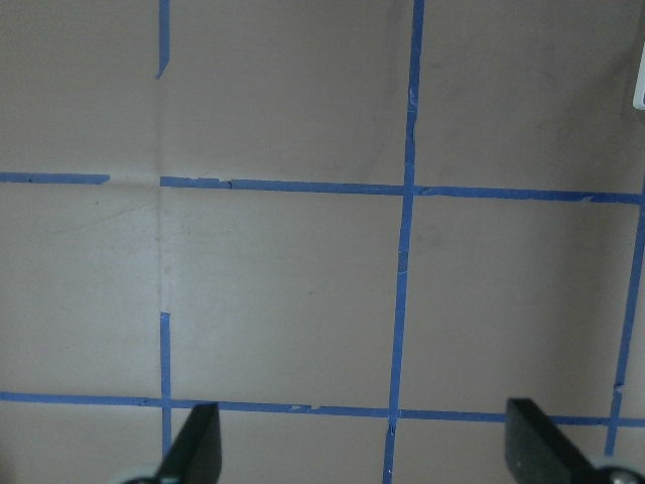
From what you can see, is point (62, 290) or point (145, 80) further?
point (62, 290)

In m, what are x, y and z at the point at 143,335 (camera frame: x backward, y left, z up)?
(-0.496, 0.192, -0.099)

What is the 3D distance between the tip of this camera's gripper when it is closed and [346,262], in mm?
323

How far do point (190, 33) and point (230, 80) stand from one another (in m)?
0.06

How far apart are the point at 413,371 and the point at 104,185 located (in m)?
0.37

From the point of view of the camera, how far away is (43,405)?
0.51 meters

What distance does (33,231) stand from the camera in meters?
0.48

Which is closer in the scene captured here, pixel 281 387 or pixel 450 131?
pixel 450 131

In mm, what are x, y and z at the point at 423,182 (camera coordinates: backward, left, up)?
(-467, -99, 60)

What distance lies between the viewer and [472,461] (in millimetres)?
512

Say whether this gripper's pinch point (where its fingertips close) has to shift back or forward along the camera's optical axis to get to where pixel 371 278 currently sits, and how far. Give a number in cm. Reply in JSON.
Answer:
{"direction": "forward", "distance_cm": 32.3}

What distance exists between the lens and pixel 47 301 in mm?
493

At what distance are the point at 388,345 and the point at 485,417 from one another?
0.13 m

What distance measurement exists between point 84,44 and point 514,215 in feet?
1.49

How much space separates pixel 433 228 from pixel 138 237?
0.30m

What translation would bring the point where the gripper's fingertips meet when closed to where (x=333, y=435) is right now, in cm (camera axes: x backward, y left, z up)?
(-35.0, 0.3, -15.2)

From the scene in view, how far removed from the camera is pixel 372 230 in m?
0.47

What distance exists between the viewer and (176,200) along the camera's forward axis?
1.555 ft

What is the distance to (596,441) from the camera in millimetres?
505

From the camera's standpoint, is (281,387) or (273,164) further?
(281,387)

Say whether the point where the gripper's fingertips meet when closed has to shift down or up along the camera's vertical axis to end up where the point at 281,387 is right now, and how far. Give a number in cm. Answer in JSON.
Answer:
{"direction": "down", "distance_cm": 9.8}

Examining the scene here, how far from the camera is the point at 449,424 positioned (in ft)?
1.66

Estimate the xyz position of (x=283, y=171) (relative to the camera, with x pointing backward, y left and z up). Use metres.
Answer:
(-0.468, 0.041, 0.070)

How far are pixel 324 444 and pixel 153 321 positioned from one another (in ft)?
0.74

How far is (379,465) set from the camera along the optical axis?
1.688 ft
